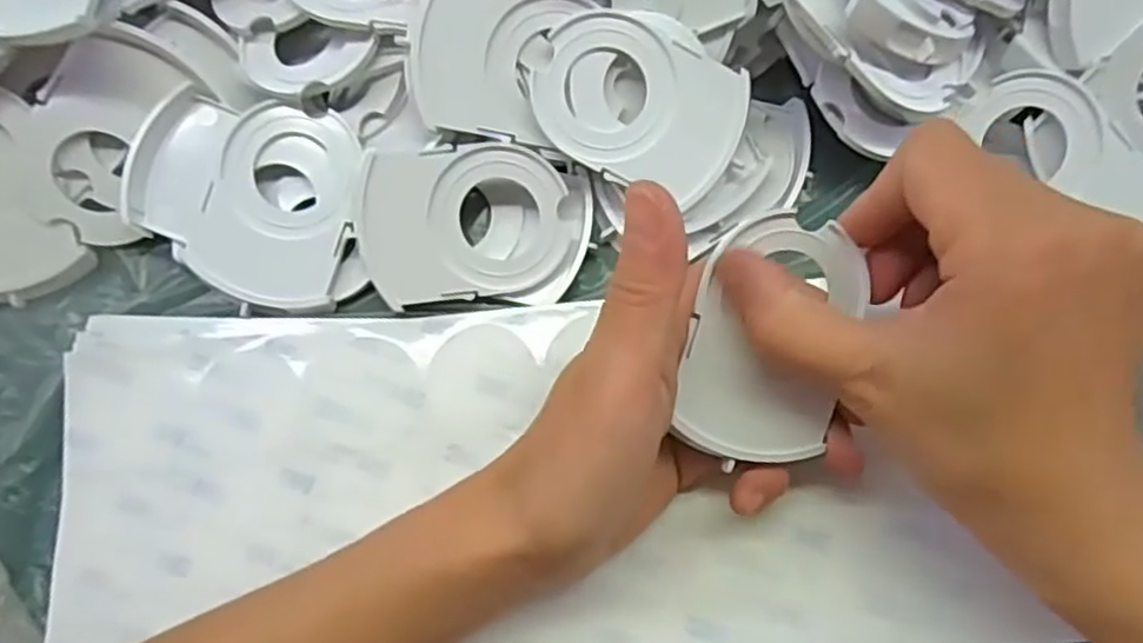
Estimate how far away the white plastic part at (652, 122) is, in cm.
28.4
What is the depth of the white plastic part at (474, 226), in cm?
29.4
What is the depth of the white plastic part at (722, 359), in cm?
24.2
